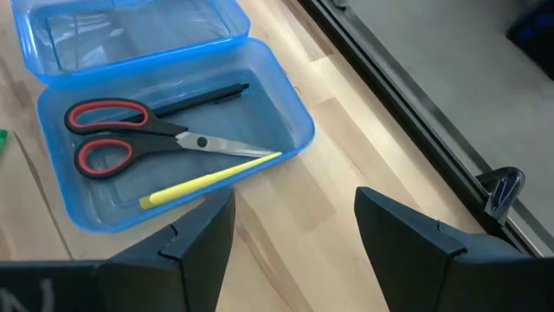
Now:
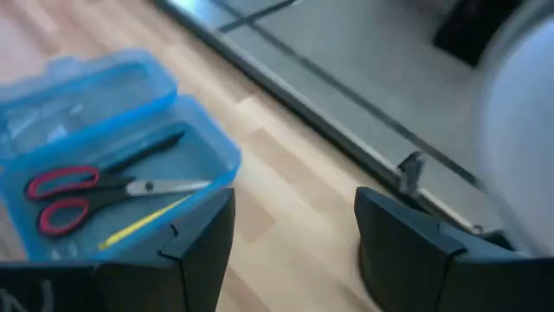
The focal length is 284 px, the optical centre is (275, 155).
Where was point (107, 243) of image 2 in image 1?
[151, 200]
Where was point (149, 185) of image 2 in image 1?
[202, 140]
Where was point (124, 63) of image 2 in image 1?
out of view
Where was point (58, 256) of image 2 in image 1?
[94, 202]
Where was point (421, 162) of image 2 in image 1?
[519, 182]
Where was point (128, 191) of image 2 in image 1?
[179, 142]
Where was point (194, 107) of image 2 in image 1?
[266, 56]
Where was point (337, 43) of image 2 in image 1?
[400, 12]
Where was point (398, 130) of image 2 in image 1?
[442, 122]
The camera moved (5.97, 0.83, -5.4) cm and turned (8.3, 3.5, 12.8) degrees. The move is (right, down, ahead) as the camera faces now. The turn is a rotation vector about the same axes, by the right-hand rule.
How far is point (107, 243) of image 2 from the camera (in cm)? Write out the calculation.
In image 1: (151, 200)
Lens distortion: small
Corrected for the turn = (151, 200) rotated by (-8.3, -3.5, -12.8) degrees = (143, 276)
Shift in x = 143 - 107 = 36 px
Pixels from centre = 143 - 275 = -132 px
Depth = (focal length * move right - pixels from centre * move ahead) / shift = (284 * 5.97 - (-132) * (-5.4)) / 36 = (1695.48 - 712.8) / 36 = 982.68 / 36 = 27.3 cm
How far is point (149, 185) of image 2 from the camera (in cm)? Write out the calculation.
In image 1: (202, 140)
Lens distortion: small
Corrected for the turn = (202, 140) rotated by (-8.3, -3.5, -12.8) degrees = (186, 200)
Shift in x = 186 - 149 = 37 px
Pixels from centre = 186 - 275 = -89 px
Depth = (focal length * move right - pixels from centre * move ahead) / shift = (284 * 5.97 - (-89) * (-5.4)) / 37 = (1695.48 - 480.6) / 37 = 1214.88 / 37 = 32.8 cm
